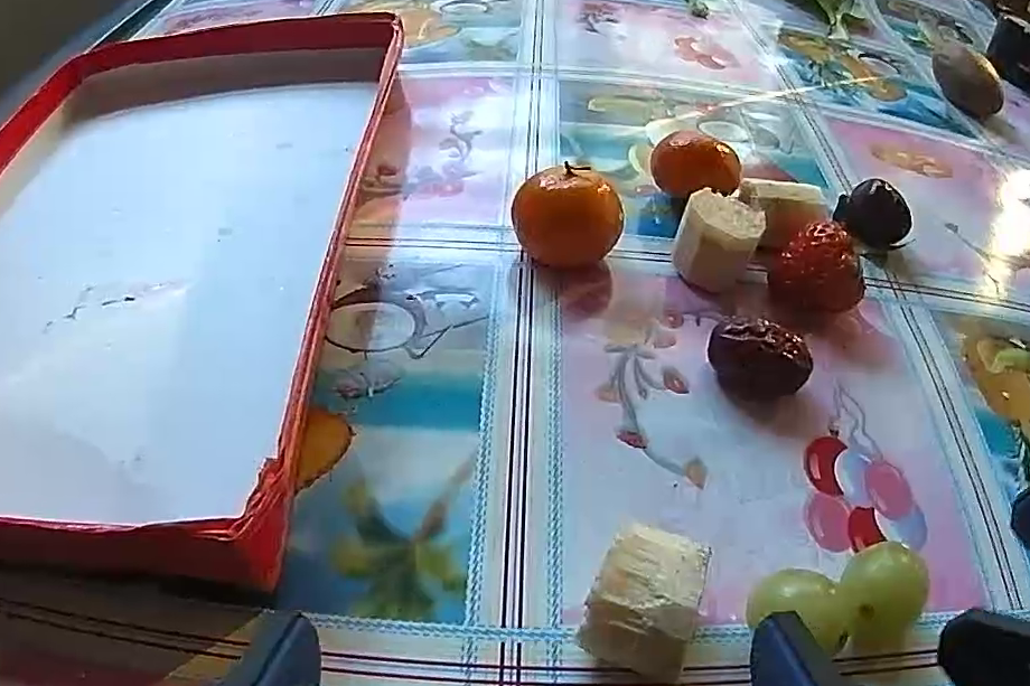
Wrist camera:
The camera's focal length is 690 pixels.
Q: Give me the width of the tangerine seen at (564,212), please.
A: 1.4in
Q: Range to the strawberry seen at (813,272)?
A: 8.1in
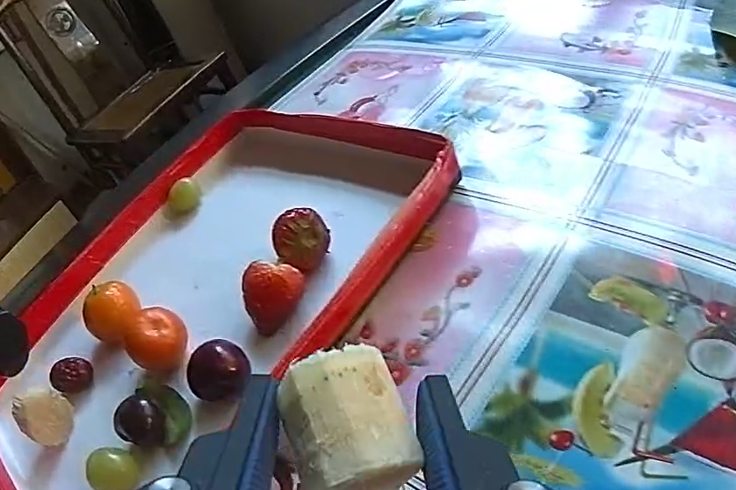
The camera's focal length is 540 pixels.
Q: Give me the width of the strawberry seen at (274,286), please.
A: 1.1in
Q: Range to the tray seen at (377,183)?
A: 12.5in
